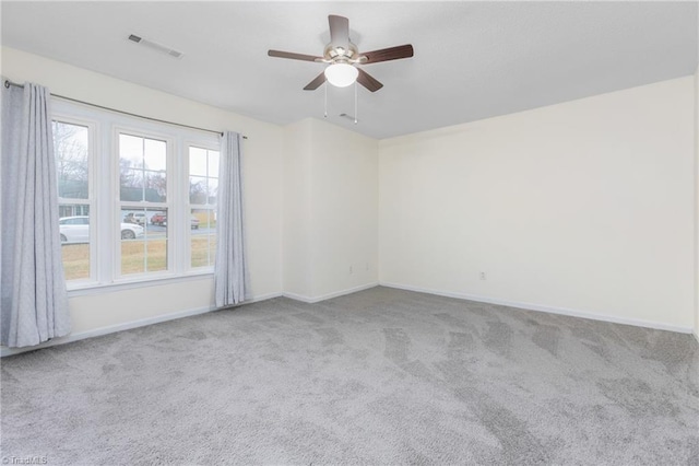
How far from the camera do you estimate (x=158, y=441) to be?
5.75 feet

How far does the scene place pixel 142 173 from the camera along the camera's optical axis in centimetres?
370

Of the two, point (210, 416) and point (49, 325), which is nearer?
point (210, 416)

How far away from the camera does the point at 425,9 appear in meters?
2.27

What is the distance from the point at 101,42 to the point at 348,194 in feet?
11.7

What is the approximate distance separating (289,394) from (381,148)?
189 inches

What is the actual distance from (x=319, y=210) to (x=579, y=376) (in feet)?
11.8

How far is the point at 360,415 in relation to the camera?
199cm

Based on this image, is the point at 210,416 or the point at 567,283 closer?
the point at 210,416

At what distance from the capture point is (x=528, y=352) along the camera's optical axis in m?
2.92

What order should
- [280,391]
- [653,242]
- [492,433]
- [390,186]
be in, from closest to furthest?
[492,433] < [280,391] < [653,242] < [390,186]

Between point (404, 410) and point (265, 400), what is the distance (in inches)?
36.9

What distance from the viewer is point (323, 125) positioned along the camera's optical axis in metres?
4.87

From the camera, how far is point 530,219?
4.37 metres

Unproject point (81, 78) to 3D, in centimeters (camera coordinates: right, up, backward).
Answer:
(-273, 157, -319)

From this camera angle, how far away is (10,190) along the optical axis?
9.14 ft

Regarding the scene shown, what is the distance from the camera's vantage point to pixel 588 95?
3.82m

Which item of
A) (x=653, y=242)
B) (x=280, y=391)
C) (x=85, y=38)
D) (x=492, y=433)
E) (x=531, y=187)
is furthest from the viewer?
(x=531, y=187)

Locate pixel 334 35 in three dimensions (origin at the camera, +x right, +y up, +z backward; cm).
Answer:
(-10, 135, -215)

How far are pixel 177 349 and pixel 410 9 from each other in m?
3.51

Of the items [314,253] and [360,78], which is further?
[314,253]

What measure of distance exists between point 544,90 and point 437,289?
125 inches

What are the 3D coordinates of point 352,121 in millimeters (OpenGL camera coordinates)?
(43, 1740, -4918)
